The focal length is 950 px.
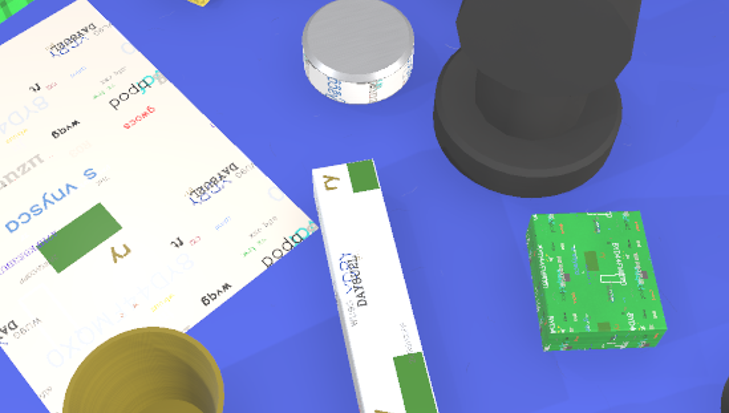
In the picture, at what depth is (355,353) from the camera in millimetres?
575

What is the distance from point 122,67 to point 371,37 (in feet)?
0.647

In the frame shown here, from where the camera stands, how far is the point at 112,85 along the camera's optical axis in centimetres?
72.6

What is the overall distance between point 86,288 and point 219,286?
89 millimetres

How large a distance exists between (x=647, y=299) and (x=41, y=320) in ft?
1.286

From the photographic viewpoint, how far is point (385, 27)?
2.333ft

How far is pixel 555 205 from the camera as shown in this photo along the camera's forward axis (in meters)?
0.672

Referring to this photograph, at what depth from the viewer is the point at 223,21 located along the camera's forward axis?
760 mm

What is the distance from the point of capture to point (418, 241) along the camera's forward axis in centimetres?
65.7

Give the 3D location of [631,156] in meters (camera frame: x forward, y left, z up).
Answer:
(0.693, -0.196, 0.037)

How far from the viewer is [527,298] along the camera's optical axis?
63.5 cm

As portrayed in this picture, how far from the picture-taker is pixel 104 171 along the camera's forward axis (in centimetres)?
68.5

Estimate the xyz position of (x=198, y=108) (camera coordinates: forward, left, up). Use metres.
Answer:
(0.715, 0.126, 0.075)

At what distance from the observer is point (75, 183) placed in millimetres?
680

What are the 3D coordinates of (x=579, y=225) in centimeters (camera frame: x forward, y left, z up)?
(62.8, -14.3, -1.2)
